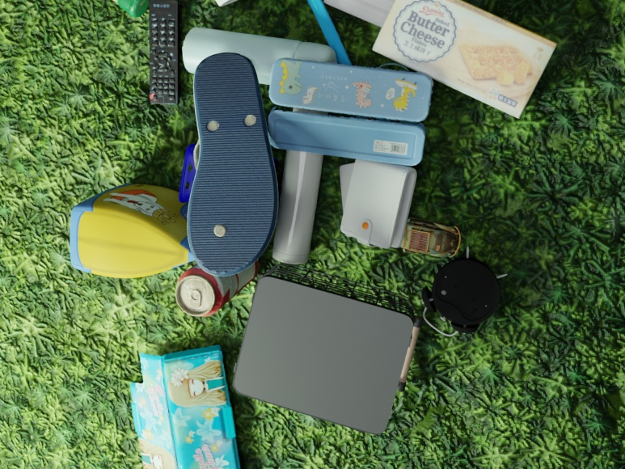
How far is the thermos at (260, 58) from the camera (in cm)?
102.0
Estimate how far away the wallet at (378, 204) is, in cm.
101.5
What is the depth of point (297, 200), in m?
1.01
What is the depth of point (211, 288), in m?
0.99
